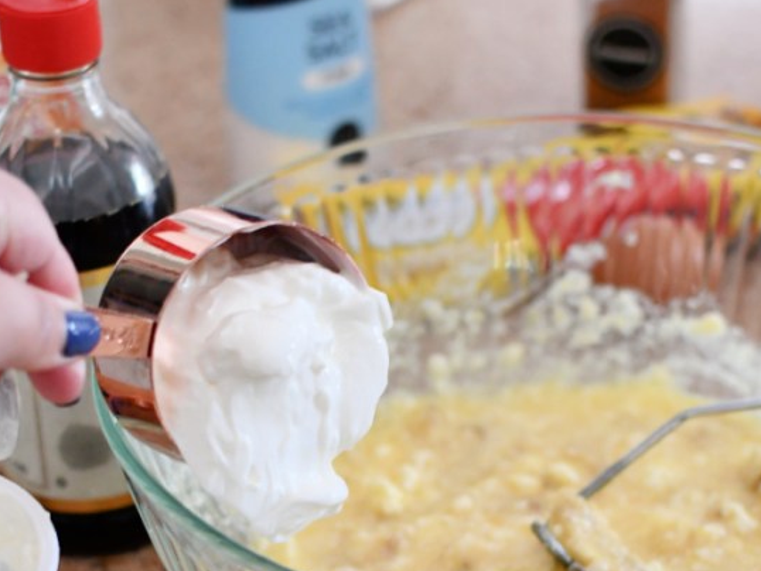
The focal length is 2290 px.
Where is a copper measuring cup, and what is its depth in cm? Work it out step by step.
Pixel: (161, 279)
Endpoints: (98, 379), (283, 221)
Size in the image = sqrt((283 - 98)^2 + (379 - 221)^2) = 243 px
True size ≈ 6.7 cm
Depth = focal length * true size / size in the image = 2290 * 6.7 / 243 = 63.1 cm
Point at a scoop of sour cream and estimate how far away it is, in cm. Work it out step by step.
Pixel: (270, 385)
Endpoints: (268, 263), (273, 537)
Size in the image = sqrt((273 - 268)^2 + (537 - 263)^2) = 274 px
True size ≈ 7.7 cm
Depth = focal length * true size / size in the image = 2290 * 7.7 / 274 = 64.4 cm
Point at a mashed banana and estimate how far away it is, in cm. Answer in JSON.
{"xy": [625, 534], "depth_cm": 78.4}
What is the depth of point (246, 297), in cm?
63.2
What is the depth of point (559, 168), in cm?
86.5
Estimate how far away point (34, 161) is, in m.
0.745
